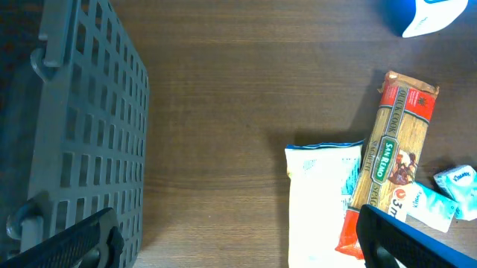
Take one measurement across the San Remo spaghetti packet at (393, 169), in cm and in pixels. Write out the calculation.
Real size ≈ 7.8 cm
Endpoints: (363, 161), (414, 175)
Apparent size = sqrt((414 - 363)^2 + (175 - 161)^2) = 53 px
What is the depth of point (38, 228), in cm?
14.5
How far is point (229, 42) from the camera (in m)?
0.459
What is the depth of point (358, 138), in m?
0.427
